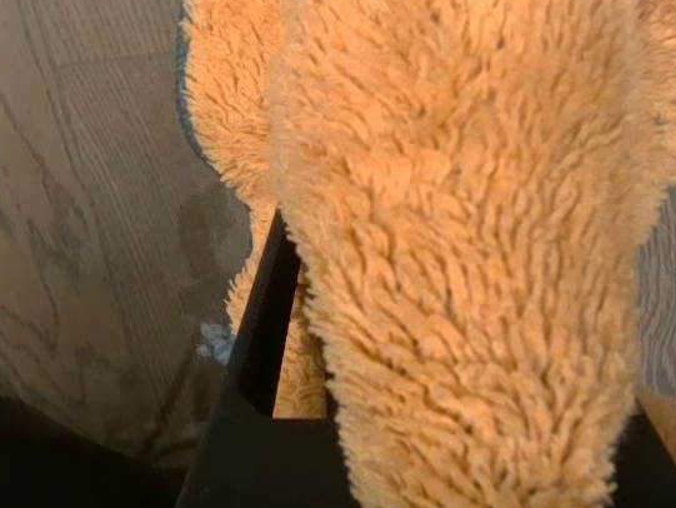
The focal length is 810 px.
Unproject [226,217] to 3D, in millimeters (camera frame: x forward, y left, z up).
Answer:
(504, 70, 25)

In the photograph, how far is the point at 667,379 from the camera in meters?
0.566

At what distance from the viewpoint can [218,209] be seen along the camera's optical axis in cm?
50.2

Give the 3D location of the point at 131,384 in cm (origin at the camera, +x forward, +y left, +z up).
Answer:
(56.4, 14.3, -8.8)

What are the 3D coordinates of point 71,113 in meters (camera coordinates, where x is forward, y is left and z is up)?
(0.472, 0.159, 0.084)

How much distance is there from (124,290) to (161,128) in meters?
0.117

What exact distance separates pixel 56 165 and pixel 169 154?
0.070 m

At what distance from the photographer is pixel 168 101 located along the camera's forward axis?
0.468 m

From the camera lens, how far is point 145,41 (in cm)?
45.2

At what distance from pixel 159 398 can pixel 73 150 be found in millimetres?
187

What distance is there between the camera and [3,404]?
0.572m

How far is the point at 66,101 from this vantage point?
1.537ft

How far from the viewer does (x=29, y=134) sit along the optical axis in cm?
47.8

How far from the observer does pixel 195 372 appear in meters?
0.556

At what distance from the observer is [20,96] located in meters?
0.467
